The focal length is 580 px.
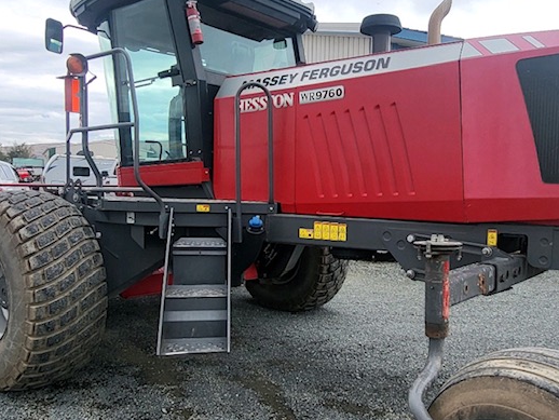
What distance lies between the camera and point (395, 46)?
146 inches

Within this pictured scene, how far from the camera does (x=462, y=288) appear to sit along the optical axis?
2.31m

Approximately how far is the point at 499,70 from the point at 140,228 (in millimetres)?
2490

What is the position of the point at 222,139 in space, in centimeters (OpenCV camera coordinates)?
(-37, -48, 396)

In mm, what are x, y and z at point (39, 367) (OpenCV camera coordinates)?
(-1388, 921, 3496)

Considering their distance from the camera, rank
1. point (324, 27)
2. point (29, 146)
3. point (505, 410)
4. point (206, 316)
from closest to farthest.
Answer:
point (505, 410)
point (206, 316)
point (324, 27)
point (29, 146)

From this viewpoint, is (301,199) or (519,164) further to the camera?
(301,199)

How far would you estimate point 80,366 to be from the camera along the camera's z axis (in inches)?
149

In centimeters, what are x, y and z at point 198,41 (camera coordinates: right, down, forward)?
(-52, -112, 389)

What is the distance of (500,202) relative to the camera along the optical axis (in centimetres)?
272

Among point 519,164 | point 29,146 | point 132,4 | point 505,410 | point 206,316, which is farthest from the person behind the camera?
point 29,146

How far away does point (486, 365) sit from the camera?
176 cm

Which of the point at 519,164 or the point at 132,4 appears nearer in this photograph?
the point at 519,164

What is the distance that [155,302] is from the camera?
6.26 metres

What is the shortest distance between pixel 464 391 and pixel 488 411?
0.35ft

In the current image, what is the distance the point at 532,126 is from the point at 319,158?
123 centimetres

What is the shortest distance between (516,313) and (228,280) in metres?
3.80

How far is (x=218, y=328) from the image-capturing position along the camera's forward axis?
3.35m

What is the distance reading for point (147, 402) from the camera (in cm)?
365

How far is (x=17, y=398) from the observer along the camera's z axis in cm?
375

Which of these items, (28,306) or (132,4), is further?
(132,4)

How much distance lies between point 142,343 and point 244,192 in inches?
71.3

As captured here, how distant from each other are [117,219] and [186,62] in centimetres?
118
